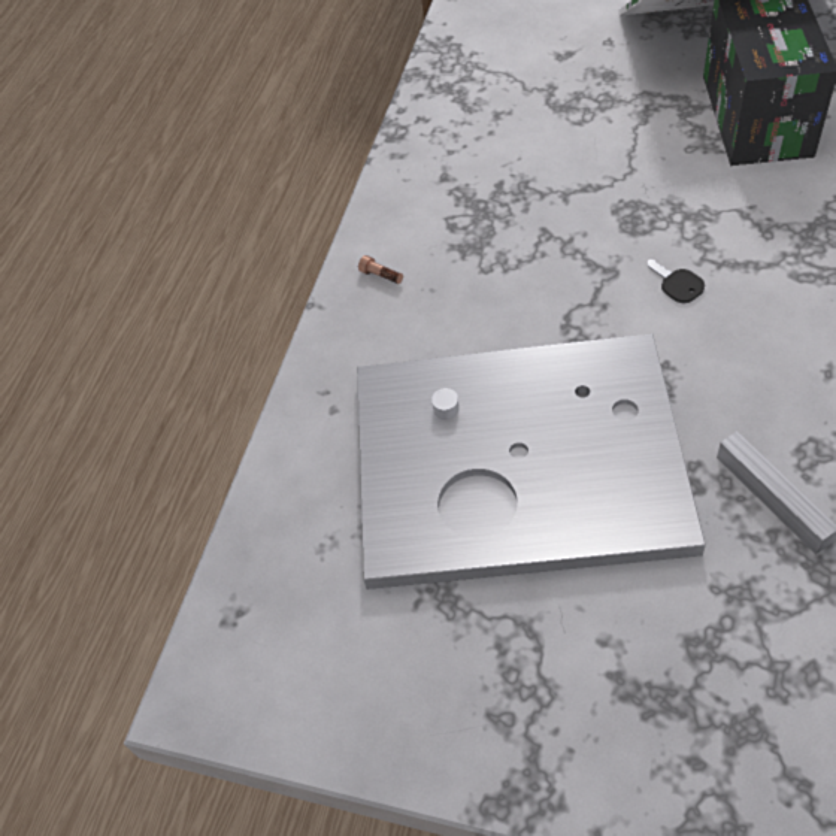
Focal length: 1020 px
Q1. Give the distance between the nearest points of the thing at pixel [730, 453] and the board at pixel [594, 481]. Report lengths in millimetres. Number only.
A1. 21

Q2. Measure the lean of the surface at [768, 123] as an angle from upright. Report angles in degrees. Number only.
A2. 0

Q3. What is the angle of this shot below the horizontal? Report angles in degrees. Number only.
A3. 55

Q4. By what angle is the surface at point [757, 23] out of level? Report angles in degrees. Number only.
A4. 0

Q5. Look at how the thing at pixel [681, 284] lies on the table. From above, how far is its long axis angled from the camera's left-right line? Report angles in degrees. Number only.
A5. 51

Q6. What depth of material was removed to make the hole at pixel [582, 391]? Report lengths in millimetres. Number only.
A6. 8

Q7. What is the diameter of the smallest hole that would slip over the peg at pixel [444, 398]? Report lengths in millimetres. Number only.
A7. 16

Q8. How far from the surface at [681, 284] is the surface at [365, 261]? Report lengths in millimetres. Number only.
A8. 211

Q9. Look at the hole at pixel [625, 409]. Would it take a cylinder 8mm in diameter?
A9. yes

